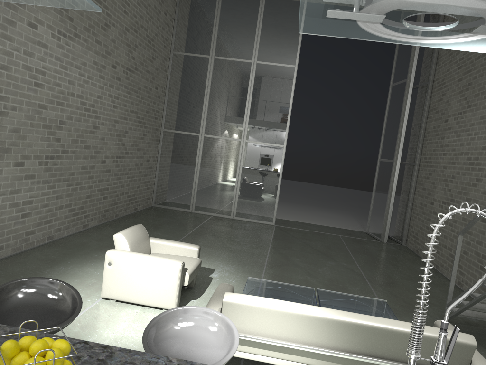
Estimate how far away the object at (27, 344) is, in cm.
129.4
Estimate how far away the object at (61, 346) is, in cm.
127.4
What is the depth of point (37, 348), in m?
1.23
